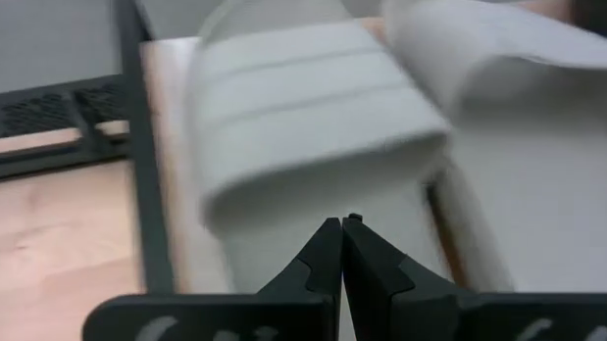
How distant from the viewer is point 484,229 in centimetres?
12.4

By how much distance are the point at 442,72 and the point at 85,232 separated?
0.307 m

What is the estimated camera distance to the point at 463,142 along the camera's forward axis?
135mm

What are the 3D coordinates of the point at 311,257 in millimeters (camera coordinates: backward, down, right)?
(-75, 20, 2)

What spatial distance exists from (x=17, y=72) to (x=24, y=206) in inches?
56.74

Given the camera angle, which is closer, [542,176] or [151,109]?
[542,176]

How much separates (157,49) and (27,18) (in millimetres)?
1761

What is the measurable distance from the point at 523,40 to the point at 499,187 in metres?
0.059

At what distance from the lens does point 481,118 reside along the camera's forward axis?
0.138 m

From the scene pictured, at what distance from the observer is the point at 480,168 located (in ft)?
0.433

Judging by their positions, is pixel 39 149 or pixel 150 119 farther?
pixel 39 149

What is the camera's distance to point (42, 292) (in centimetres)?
26.1

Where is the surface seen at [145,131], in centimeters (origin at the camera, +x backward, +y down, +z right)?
(-14.9, -1.8, -7.3)

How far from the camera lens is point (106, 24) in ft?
4.703

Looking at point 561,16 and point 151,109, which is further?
point 561,16

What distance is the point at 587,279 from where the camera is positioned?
0.379 feet

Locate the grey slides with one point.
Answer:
(317, 124)

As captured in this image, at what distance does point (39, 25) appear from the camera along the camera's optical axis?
1.400m
